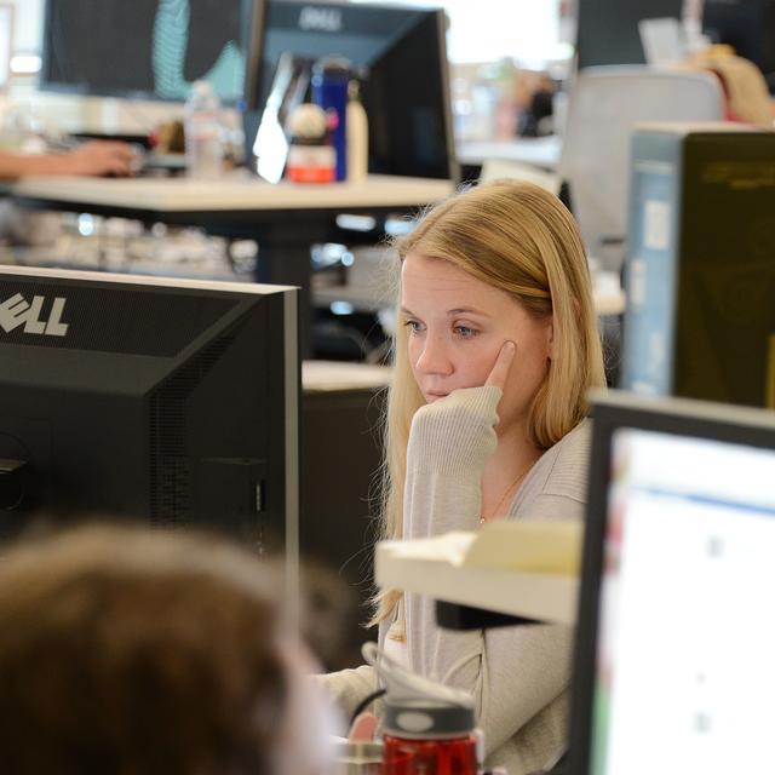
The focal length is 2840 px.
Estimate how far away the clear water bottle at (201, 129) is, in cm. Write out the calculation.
Opposite edges: (200, 81), (205, 177)
True size: about 22.0 cm
Apparent size = sqrt((205 - 200)^2 + (177 - 81)^2) = 96 px
Distance = focal length * true size / apparent size = 2840 * 22.0 / 96 = 650.8 cm
